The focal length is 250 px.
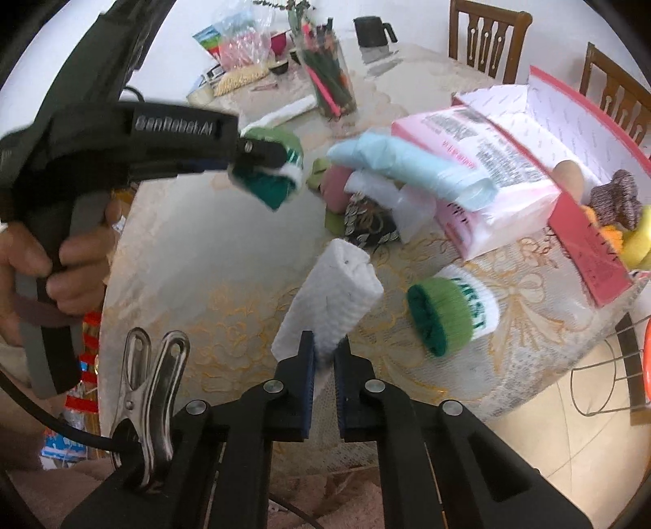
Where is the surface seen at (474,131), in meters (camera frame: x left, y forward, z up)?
(-0.123, 0.156, 0.118)

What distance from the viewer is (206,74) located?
29.01 inches

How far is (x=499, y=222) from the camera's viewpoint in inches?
5.49

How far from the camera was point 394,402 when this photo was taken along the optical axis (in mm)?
70

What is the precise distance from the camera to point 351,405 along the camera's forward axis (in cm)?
7.4

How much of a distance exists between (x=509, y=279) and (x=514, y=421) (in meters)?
0.111

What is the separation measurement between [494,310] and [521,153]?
0.132 meters

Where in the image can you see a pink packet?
(476, 163)

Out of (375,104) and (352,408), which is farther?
(375,104)

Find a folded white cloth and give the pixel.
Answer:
(330,301)

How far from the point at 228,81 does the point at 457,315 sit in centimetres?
85.5

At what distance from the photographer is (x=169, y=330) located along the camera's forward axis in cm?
23.2

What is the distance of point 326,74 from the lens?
265 millimetres

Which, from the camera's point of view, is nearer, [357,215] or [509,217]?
[509,217]

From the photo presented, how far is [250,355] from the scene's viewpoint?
19.5cm

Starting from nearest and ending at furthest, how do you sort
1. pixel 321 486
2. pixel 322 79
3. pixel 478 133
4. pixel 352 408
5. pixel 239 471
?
pixel 239 471, pixel 352 408, pixel 321 486, pixel 478 133, pixel 322 79

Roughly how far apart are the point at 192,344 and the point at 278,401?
7.28 inches

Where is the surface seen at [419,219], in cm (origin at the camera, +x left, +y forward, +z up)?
(-7.1, 17.8, 4.1)

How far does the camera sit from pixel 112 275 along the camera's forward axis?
1.074 feet
